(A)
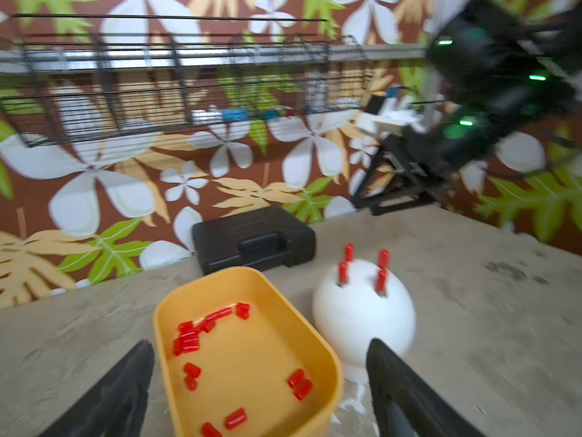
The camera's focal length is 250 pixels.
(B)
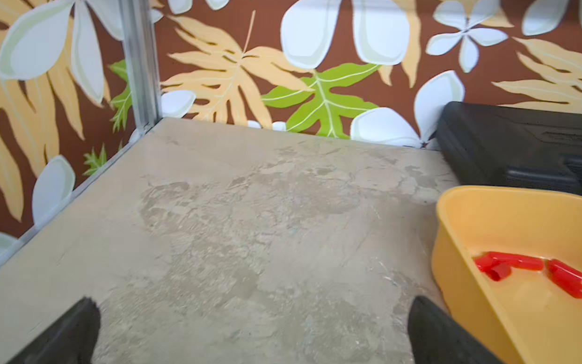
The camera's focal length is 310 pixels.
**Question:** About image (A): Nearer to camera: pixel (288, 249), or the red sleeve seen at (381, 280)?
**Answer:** The red sleeve seen at (381, 280)

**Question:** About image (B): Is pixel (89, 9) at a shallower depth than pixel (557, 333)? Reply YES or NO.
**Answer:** NO

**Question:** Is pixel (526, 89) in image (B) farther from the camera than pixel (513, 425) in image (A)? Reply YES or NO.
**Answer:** YES

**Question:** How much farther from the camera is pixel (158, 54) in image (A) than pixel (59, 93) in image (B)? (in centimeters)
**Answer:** 6.7 centimetres

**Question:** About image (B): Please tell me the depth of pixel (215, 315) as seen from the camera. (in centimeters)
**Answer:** About 25.3 centimetres

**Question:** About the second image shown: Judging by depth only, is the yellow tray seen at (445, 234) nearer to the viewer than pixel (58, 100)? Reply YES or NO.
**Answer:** YES

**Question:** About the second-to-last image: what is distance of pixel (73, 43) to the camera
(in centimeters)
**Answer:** About 35.0 centimetres

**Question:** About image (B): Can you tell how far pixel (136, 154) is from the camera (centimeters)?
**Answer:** About 41.4 centimetres

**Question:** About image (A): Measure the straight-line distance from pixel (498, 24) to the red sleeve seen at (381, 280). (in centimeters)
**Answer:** About 25.6 centimetres

